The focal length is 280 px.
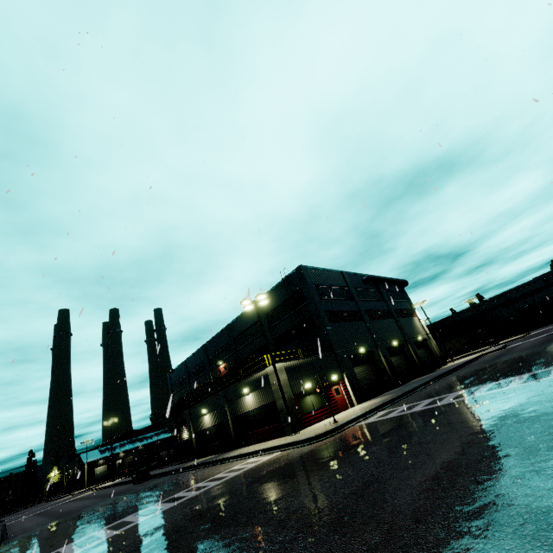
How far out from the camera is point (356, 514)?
4.67m

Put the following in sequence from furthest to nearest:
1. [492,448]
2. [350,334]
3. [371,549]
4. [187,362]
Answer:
[187,362]
[350,334]
[492,448]
[371,549]

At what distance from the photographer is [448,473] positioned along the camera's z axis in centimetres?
501

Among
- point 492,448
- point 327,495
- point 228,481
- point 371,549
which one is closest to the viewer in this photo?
point 371,549

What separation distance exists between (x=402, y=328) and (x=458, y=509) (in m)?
37.7

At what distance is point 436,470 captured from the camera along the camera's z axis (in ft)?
17.4

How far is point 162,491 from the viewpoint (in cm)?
1609

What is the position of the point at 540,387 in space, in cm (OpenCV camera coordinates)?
(847, 356, 888)

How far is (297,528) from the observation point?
4938 millimetres

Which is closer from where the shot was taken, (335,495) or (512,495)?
(512,495)

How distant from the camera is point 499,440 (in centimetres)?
569

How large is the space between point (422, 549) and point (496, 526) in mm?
874

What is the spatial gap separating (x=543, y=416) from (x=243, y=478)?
10361 mm

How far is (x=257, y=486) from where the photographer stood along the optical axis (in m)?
9.07

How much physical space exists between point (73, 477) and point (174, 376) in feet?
193

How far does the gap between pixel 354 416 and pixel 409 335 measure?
25980 millimetres

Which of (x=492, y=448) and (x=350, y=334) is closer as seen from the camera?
(x=492, y=448)

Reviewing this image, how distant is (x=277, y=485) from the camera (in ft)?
27.4

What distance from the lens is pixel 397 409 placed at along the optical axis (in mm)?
15242

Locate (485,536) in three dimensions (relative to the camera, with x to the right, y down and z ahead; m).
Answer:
(2.32, 2.89, 3.07)

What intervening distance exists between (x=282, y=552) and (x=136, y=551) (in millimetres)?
5013

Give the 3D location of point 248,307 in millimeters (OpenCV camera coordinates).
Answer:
(-2331, 2546, 22953)

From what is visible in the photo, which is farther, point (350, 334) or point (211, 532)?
point (350, 334)
